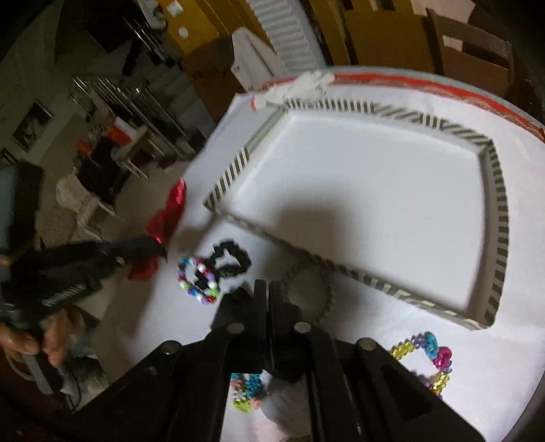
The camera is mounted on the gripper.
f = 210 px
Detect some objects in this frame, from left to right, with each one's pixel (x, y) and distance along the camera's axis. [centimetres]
1. colorful beaded bracelet: [209, 295]; 22.7 cm
2. black scrunchie: [228, 271]; 22.9 cm
3. colorful beaded bracelet: [247, 391]; 15.1 cm
4. striped white tray: [410, 206]; 17.6 cm

